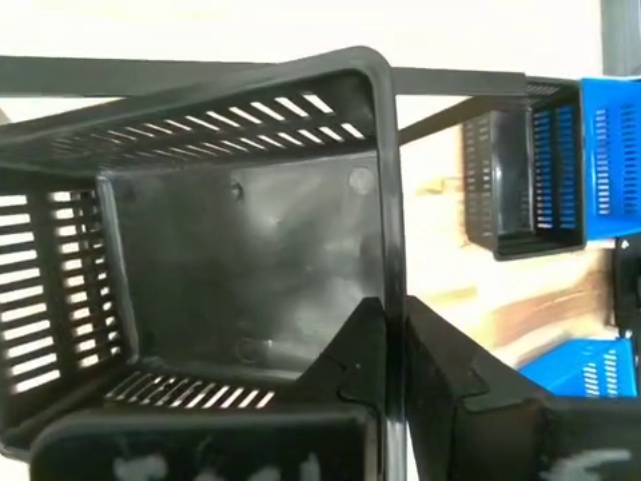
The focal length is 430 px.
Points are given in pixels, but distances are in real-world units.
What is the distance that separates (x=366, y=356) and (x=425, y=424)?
0.61 inches

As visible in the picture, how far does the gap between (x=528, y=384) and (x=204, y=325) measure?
16.2cm

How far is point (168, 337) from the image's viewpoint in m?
0.212

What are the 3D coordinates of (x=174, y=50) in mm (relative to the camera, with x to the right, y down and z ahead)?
(-99, -130, 302)

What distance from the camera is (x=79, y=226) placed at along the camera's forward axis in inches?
8.08

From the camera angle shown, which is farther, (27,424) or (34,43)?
(34,43)

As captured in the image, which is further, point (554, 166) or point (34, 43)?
point (554, 166)

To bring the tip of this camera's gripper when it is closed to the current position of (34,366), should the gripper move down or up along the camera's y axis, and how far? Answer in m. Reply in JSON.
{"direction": "down", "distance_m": 0.033}

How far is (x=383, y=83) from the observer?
93 mm

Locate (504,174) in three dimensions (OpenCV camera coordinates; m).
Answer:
(0.187, -0.067, 0.429)

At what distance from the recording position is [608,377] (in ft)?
1.520

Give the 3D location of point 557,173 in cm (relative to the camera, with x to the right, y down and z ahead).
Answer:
(24.0, -6.8, 42.2)

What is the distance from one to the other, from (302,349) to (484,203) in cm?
28.4

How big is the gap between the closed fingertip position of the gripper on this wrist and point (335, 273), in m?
0.061

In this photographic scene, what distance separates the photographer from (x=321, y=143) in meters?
0.157

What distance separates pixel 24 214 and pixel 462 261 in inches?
13.53

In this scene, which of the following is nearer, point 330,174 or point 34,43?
point 330,174

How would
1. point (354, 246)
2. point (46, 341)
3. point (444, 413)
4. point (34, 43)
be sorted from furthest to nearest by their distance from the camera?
point (34, 43) → point (46, 341) → point (354, 246) → point (444, 413)

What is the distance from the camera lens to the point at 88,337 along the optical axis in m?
0.205

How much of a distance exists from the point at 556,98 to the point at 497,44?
79 mm

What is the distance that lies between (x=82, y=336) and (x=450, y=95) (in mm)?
192

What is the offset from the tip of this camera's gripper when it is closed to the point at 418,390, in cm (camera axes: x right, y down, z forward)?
(0.0, 0.8, -3.2)

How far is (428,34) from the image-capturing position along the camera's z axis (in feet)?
1.269

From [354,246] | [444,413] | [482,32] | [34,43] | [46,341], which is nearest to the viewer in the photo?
[444,413]

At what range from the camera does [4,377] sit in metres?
0.174

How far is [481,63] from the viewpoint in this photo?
0.412m

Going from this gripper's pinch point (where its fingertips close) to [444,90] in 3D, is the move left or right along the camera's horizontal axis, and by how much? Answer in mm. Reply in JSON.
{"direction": "right", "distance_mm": 31}
